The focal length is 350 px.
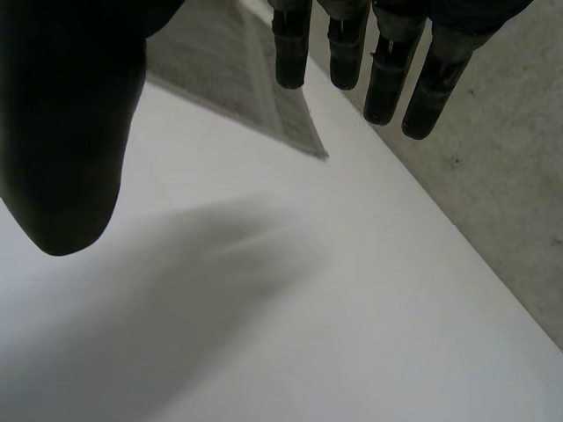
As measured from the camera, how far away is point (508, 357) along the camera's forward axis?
431 mm

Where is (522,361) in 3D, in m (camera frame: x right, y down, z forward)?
(0.320, 0.202, 0.451)

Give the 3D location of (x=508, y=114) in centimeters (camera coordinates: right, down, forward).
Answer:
(38.1, -15.5, 57.0)

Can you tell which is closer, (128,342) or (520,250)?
(128,342)

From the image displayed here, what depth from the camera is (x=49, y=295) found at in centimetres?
16.9

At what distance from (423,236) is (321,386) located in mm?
342

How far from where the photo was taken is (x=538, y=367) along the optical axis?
1.559ft

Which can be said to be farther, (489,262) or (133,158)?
(489,262)

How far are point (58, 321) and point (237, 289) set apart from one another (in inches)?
4.22

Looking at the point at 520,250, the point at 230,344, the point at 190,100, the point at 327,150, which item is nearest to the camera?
the point at 230,344

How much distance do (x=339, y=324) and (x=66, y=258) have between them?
198mm

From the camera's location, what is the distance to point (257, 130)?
1.310ft

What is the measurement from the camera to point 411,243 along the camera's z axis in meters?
0.460

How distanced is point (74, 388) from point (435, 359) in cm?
30.7

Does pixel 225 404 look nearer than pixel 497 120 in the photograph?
Yes

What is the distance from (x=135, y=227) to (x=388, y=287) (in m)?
0.254

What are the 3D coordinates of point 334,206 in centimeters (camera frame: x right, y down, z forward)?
(6.4, -0.2, 39.5)

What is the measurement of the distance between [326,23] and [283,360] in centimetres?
71.0

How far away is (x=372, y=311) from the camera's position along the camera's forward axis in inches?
12.36

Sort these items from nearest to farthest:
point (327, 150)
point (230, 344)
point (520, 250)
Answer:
point (230, 344) < point (327, 150) < point (520, 250)

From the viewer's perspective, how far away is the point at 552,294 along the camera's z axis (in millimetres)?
575

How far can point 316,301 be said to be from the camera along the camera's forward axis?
0.911 ft

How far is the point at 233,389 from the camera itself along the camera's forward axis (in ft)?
0.639
